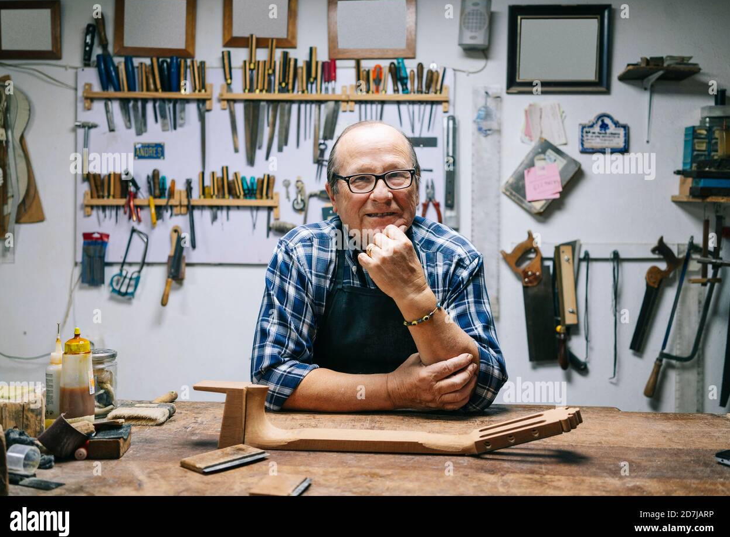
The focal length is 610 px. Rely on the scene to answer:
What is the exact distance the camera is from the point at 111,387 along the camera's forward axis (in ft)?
5.92

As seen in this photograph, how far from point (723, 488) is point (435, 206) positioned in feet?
8.47

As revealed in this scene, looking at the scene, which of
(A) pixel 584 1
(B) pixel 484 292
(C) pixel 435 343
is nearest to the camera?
(C) pixel 435 343

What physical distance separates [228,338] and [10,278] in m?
1.44

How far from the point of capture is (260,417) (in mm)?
1495

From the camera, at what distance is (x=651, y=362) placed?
3682 millimetres

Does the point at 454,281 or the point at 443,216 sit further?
the point at 443,216

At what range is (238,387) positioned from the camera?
58.5 inches

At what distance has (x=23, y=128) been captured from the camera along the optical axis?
3773mm

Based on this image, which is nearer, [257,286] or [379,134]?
[379,134]

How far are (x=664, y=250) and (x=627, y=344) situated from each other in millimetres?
603

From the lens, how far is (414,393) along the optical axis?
68.9 inches

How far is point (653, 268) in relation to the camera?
3.63 m

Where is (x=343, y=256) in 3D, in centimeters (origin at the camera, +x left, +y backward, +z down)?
(7, -211, -4)

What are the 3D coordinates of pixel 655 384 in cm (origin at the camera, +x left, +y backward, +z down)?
(-171, -361, 69)

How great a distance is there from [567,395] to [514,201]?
1.21 meters

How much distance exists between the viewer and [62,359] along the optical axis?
1587 millimetres

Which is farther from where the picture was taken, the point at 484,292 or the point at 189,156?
the point at 189,156

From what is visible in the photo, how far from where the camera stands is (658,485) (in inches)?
48.6

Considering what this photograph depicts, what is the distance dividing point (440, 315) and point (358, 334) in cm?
42

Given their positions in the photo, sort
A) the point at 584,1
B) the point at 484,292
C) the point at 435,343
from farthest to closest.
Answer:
the point at 584,1, the point at 484,292, the point at 435,343

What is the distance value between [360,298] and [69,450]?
1.00 metres

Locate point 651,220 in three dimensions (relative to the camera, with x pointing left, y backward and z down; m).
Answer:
(-1.72, -3.68, -0.29)
